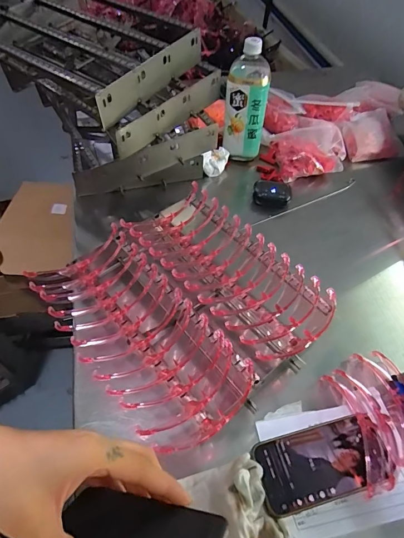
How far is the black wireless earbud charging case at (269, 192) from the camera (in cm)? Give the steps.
Endpoints: (252, 194), (291, 194)
Real size: about 7.7 cm
Apparent size = 291 - 252 = 39 px
Focal length: about 350 px
Depth = focal length * real size / apparent size = 350 * 7.7 / 39 = 69.1 cm
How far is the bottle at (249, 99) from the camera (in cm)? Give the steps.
Endpoints: (255, 36), (236, 160)
Real size: about 25.0 cm
Apparent size = sqrt((255 - 236)^2 + (160 - 36)^2) = 125 px
Depth = focal length * real size / apparent size = 350 * 25.0 / 125 = 70.0 cm
